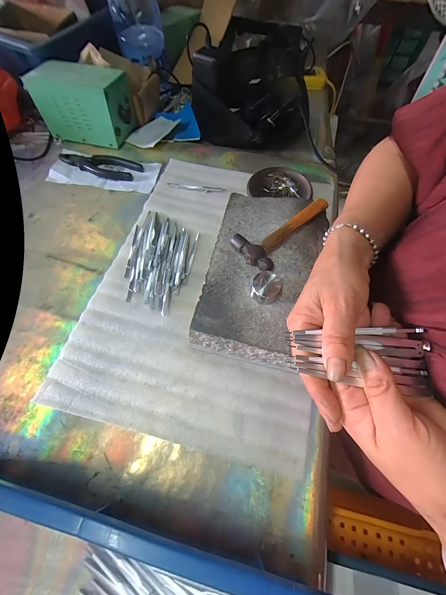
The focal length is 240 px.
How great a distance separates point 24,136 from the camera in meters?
0.526

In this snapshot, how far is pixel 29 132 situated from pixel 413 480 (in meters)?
0.819

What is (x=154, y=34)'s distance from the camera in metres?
0.588

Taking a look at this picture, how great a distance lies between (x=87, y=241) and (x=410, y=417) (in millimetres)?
457

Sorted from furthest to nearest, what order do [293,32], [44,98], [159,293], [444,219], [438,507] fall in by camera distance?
1. [293,32]
2. [44,98]
3. [159,293]
4. [444,219]
5. [438,507]

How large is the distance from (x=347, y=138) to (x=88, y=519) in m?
1.526

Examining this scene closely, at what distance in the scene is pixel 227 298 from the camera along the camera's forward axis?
294 mm

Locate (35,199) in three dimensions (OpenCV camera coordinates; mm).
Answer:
(-347, -182, 451)

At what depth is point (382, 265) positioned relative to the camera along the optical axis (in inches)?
9.83

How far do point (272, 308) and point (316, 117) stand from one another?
66.2 centimetres

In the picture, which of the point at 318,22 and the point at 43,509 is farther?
the point at 318,22

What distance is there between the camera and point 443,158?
0.221 metres

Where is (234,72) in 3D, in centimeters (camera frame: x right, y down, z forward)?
(2.5, -50.2, 54.2)

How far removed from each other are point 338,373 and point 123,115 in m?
0.596

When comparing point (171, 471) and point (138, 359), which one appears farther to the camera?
point (138, 359)

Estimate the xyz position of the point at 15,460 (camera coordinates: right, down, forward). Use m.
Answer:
(-0.227, 0.178, 0.265)

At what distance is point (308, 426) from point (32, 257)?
0.473 meters

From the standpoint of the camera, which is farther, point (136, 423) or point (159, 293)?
point (159, 293)

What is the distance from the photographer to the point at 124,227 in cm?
41.8

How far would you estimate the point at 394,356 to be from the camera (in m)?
0.198

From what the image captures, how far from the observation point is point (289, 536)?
0.241 metres

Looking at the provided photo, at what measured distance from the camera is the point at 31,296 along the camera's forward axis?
35.8 cm

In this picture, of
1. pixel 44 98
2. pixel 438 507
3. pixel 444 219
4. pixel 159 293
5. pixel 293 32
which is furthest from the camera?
pixel 293 32
